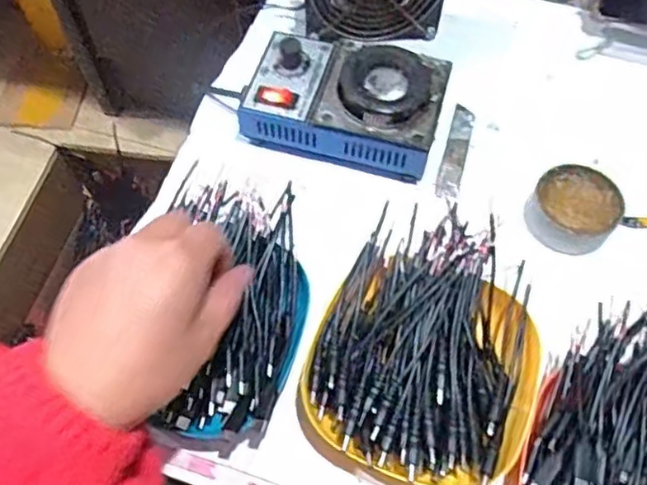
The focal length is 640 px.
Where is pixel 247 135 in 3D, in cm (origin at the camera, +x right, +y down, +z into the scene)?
(-5.8, -8.2, 49.2)

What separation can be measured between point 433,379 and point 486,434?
4.3cm

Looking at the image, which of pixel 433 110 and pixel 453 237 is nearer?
pixel 453 237

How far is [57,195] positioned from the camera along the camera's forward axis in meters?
0.86

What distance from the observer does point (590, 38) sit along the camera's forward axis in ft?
1.93

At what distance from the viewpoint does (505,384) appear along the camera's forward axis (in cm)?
39.4

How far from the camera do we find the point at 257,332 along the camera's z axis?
1.327 feet

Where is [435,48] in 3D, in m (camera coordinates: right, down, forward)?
(0.099, -0.173, 0.569)

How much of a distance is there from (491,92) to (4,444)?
449mm

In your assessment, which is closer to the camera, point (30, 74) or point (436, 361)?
point (436, 361)

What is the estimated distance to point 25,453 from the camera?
260mm

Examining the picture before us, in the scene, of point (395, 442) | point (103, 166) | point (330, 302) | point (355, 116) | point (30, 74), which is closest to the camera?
point (395, 442)

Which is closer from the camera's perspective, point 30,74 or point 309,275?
point 309,275

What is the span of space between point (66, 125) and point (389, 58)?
0.89 m

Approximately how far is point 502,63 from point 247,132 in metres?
0.24

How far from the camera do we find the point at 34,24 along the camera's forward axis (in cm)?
120.0

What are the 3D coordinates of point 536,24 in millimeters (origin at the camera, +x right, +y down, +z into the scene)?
(195, -200, 585)

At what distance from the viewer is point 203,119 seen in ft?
1.75

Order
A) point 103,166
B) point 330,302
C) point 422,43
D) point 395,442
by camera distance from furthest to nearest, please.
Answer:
point 103,166, point 422,43, point 330,302, point 395,442

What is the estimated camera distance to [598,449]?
1.175 feet

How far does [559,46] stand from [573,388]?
0.33 meters

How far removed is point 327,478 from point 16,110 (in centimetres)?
106.4

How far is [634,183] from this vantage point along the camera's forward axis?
0.50 meters
